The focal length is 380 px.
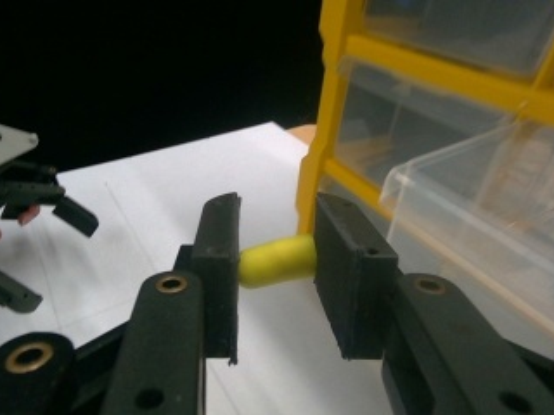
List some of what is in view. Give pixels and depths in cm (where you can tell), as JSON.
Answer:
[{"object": "small yellow cylinder", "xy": [276, 260], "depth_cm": 9.0}, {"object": "probably open clear plastic drawer", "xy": [501, 215]}]

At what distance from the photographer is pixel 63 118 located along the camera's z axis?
72.6 cm

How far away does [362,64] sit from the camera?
0.812 ft

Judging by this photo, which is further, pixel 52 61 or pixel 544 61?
pixel 52 61

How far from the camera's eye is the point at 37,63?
2.153 feet

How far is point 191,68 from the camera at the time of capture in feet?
2.67

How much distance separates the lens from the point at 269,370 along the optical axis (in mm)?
286

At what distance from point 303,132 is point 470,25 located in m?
0.45

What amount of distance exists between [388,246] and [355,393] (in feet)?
0.78

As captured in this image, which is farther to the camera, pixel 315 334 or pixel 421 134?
pixel 315 334

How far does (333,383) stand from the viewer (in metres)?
0.28

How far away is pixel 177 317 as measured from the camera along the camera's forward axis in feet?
0.20

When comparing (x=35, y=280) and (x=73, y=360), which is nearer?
(x=73, y=360)

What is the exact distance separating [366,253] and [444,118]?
0.521 ft

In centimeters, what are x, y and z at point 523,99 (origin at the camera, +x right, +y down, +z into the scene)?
(11.1, -4.9, 18.0)

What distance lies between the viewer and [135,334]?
0.06 m

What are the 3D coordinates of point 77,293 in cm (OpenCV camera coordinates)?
(-18.2, 7.8, 32.6)

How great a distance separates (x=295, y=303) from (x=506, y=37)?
244 millimetres
